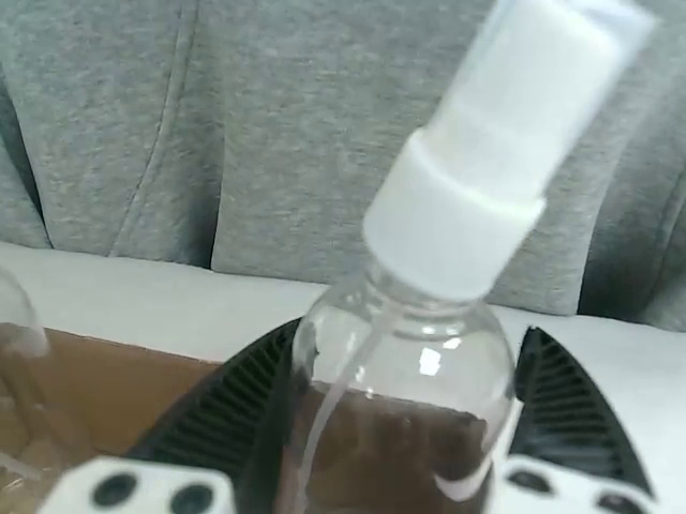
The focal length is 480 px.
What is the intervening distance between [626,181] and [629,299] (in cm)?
7.1

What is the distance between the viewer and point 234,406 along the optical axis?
96 millimetres

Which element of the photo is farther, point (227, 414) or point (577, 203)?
point (577, 203)

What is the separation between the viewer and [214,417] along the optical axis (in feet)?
0.30

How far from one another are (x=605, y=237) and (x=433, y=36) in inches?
5.46

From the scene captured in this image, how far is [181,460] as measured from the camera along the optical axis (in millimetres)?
81

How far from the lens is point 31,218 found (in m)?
0.28

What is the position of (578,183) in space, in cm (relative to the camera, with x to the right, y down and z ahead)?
(9.1, -3.0, 19.5)

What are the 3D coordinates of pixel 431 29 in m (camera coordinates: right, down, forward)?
(0.028, -0.080, 0.170)

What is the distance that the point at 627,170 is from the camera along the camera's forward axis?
0.712 feet

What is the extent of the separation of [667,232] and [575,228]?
62mm

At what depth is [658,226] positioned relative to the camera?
234 millimetres

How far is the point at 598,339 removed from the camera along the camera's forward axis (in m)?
0.23

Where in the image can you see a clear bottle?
(402, 375)

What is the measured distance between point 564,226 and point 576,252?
17 mm

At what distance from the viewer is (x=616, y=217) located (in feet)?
0.77
